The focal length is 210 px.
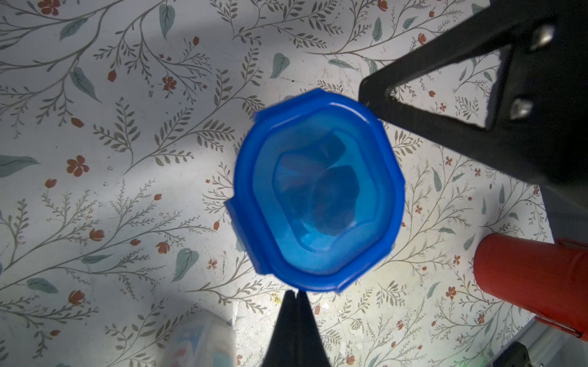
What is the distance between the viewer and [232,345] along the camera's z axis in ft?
0.657

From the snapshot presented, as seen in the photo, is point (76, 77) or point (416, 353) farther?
point (416, 353)

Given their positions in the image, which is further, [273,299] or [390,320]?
[390,320]

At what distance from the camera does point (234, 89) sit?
222 millimetres

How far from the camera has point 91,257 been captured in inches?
7.32

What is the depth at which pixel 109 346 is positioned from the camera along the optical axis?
0.189 metres

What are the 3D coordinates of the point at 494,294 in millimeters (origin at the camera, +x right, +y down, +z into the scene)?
(304, 157, 308)

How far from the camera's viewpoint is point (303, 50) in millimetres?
244

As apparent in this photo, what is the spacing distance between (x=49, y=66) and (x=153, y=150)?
103mm

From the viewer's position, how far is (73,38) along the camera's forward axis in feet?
0.601

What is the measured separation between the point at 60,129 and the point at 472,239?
1.709 feet

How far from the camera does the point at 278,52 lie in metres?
0.236

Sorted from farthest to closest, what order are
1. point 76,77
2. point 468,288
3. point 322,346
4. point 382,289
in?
point 468,288 → point 382,289 → point 76,77 → point 322,346

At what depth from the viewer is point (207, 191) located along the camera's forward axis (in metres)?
0.214

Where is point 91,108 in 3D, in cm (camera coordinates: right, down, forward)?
(-18.3, -6.5, 18.7)

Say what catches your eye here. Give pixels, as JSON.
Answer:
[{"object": "lid", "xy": [318, 269]}]

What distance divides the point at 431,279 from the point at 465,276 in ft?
0.226

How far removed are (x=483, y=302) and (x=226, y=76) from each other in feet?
1.578
